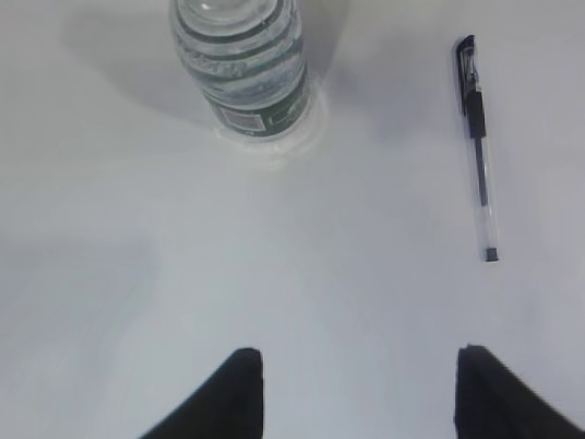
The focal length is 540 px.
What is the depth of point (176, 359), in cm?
33.4
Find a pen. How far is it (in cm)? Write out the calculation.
Position in the image: (469, 82)
Endpoints: (463, 39), (492, 261)
Size in the image = sqrt((492 - 463)^2 + (261 - 39)^2) = 224 px
Real size ≈ 14.7 cm
Distance from the camera = focal length * real size / size in the image = 540 * 14.7 / 224 = 35.4 cm
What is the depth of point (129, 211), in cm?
33.7
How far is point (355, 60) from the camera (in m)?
0.353
